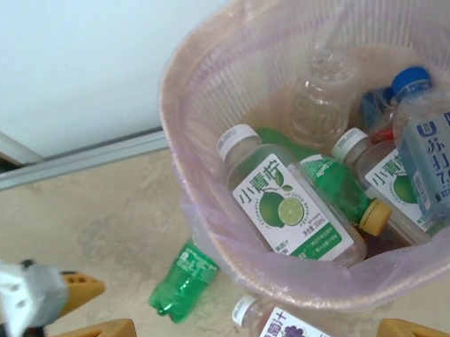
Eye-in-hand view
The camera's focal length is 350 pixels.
If you edit the photo so the lime bottle at column 290, row 207 and the blue-capped bottle at column 441, row 150 trade places, would the blue-capped bottle at column 441, row 150 then be on the right or left of the lime bottle at column 290, row 207?
Answer: Left.
If this photo were flipped left-to-right, would the blue-capped bottle at column 441, row 150 appear to the right or left of the lime bottle at column 290, row 207?
Answer: Left.
